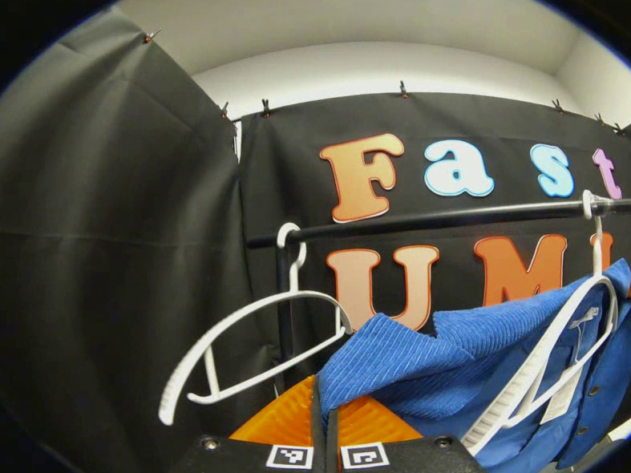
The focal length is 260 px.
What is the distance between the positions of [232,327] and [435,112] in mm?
1098

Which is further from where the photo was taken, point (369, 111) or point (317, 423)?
point (369, 111)

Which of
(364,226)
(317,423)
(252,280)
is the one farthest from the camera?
(252,280)

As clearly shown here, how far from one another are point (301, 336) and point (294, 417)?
778 millimetres

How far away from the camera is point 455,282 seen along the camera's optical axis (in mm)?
641

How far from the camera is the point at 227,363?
0.60 meters

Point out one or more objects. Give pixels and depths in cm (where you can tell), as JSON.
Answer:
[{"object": "black rail", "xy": [455, 216], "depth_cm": 21.7}, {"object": "blue ribbed garment", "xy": [455, 357], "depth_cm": 11.4}, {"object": "empty white hanger", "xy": [252, 349]}]

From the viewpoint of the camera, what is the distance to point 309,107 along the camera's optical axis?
95.6 centimetres

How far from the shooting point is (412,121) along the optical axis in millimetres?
808

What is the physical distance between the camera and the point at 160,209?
1.709ft

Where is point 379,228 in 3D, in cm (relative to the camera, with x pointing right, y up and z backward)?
(6.6, 0.9, -25.8)

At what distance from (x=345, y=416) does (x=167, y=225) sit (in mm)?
593

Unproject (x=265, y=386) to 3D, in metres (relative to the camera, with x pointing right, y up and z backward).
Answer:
(-0.175, -0.570, -0.715)

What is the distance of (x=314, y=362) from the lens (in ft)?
2.58

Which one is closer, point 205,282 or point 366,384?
point 366,384

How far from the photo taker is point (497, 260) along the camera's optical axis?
610 mm

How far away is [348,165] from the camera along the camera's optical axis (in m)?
0.82

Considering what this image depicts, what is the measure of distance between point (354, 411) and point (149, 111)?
2.368ft
